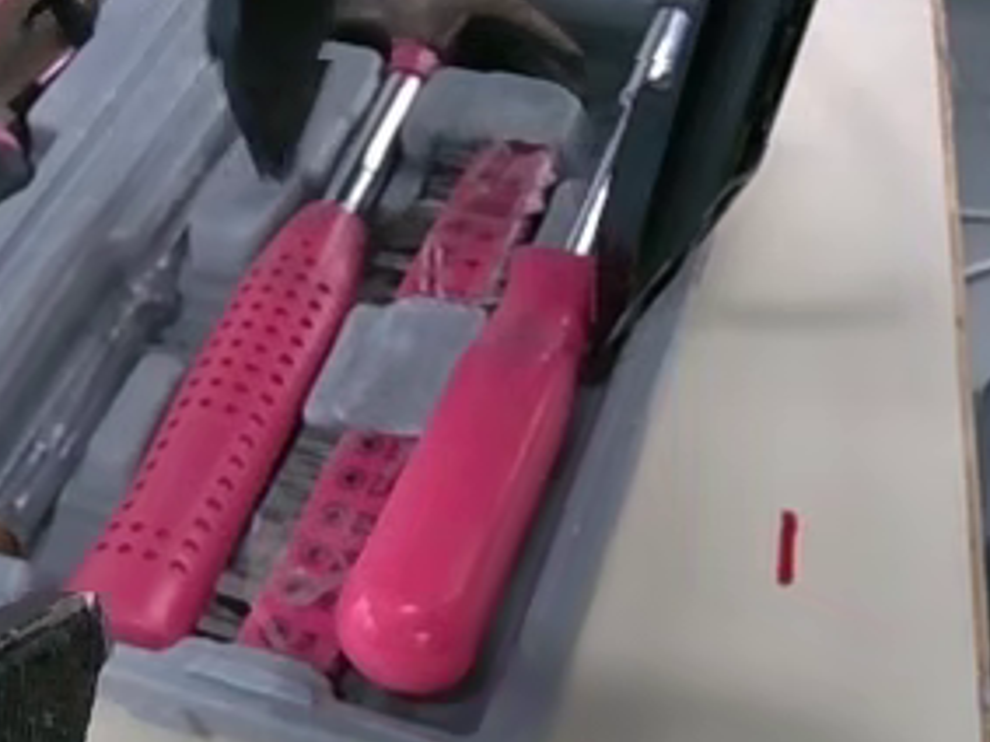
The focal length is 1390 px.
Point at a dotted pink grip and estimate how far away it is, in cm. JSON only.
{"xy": [155, 561], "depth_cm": 22.1}
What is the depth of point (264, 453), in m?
0.239
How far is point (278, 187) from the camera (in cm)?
27.8
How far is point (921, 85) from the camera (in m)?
0.328
